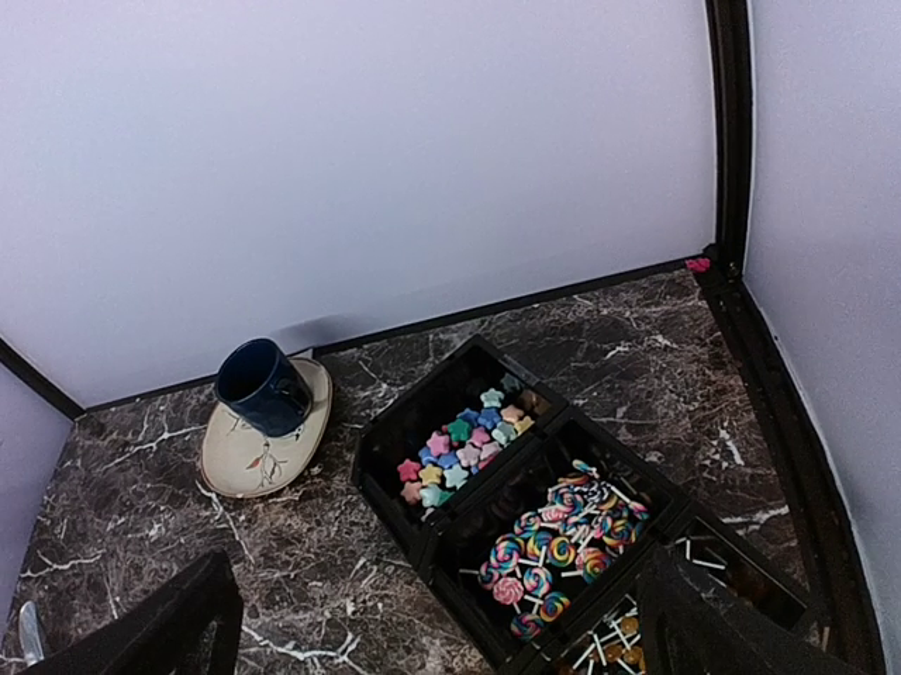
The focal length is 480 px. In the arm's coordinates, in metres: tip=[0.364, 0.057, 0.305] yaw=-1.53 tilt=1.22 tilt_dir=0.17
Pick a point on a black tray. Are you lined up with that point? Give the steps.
Black tray: pixel (399, 432)
Going straight down, the gripper lands at: (562, 653)
Error right in the image: about -0.129 m
Error up in the image: about 0.212 m
Image right, in the arm's axes = (cos(yaw), sin(yaw)) = (cos(-1.53), sin(-1.53)) = (0.041, -0.999)
Image up, in the arm's axes = (-sin(yaw), cos(yaw)) = (0.999, 0.041)
Move = error right * image right + error up * image up = -0.129 * (0.041, -0.999) + 0.212 * (0.999, 0.041) = (0.206, 0.138) m
Goal = tip + move = (0.364, 0.057) + (0.206, 0.138) = (0.570, 0.195) m
Length of the move = sqrt(0.206^2 + 0.138^2) = 0.248 m
Lined up (within 0.02 m)? 0.248 >= 0.02, so no
